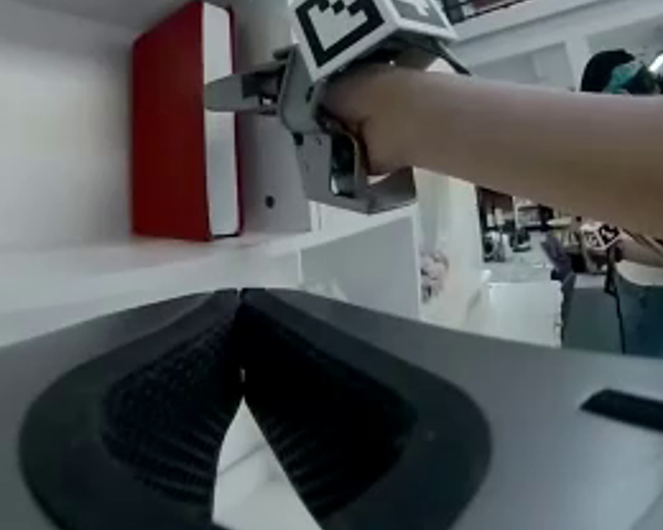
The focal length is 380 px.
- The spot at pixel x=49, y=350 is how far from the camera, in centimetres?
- 7.5cm.
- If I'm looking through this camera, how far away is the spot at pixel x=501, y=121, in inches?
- 7.9in.
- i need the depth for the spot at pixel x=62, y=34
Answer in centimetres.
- 34.0cm.
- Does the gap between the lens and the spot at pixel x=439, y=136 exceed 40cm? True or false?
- False.
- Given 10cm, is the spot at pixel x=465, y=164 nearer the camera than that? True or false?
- False.
